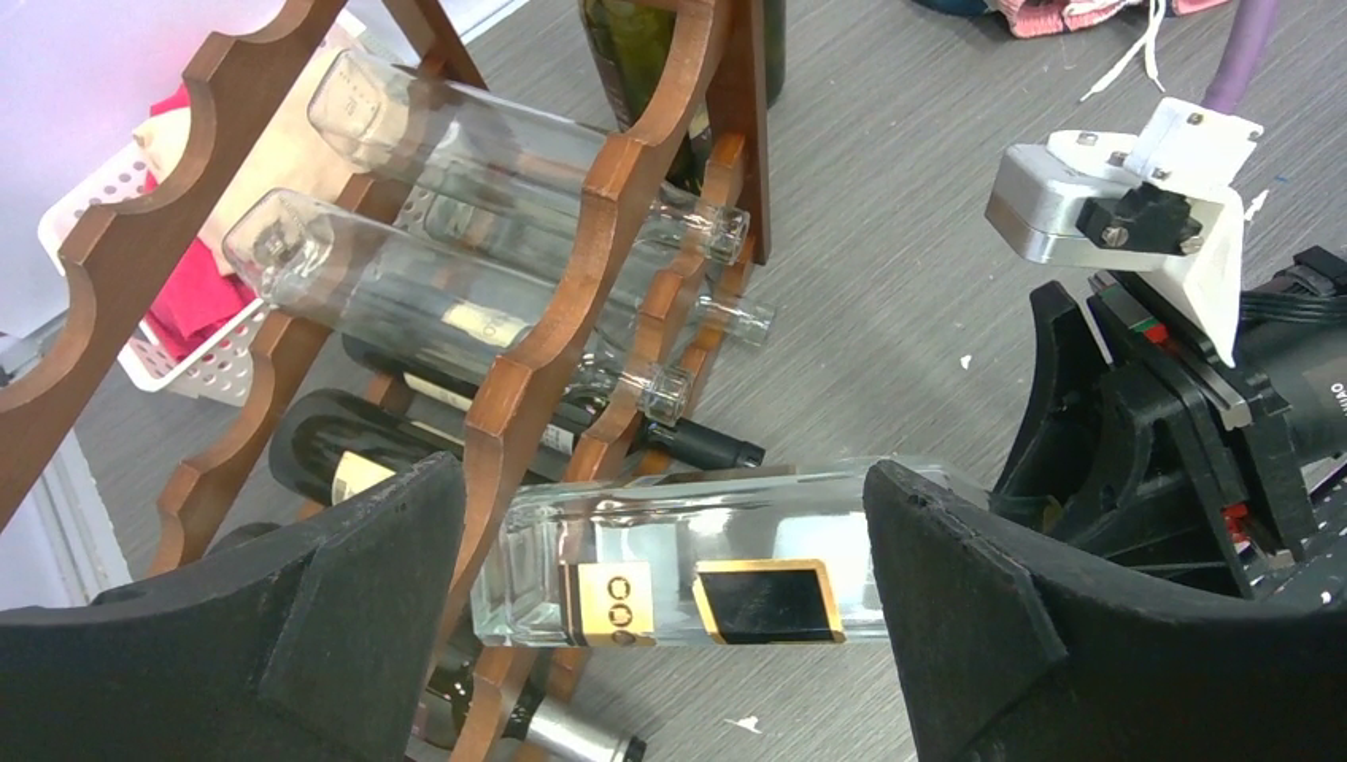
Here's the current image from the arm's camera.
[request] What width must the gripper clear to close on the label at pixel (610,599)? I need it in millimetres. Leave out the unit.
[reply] 36
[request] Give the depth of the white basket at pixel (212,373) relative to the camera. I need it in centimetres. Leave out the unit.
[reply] 49.5
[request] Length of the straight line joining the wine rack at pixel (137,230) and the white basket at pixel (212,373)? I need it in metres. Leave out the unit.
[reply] 0.232
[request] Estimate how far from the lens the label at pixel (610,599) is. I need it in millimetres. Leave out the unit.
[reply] 267
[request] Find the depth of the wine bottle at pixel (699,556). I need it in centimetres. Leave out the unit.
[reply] 26.1
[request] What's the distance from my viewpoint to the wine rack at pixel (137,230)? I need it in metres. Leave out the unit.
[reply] 0.295
